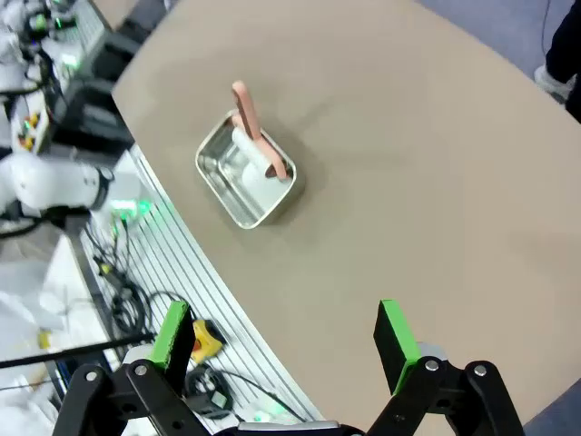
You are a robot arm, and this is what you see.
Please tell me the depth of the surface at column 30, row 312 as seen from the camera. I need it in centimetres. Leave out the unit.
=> 105.6
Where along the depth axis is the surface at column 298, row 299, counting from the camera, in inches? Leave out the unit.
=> 19.8
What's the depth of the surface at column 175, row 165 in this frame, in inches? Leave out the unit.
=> 25.6
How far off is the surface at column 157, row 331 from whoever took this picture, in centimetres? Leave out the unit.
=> 85.3
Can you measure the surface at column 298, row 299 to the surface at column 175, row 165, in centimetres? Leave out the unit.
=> 37.5
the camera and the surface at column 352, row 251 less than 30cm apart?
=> nope
